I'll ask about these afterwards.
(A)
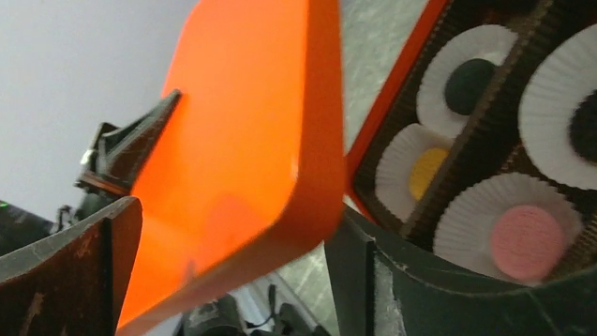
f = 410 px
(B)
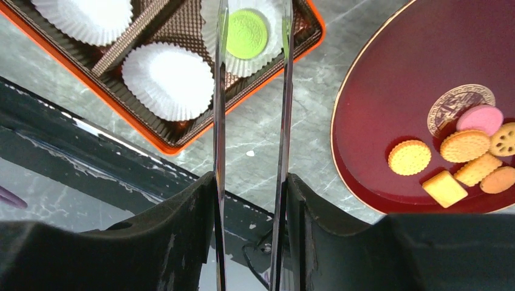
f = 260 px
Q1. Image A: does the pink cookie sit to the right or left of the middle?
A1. Right

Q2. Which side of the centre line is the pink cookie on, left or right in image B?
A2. Right

